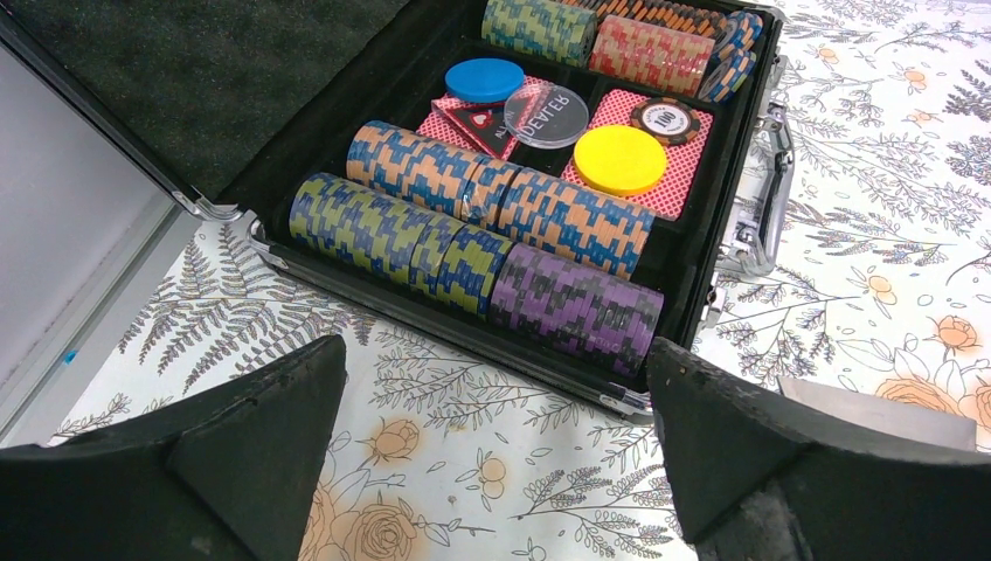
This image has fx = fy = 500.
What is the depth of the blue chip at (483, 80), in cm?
31.2
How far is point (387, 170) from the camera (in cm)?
25.0
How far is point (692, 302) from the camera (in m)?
0.212
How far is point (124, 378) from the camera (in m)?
0.239
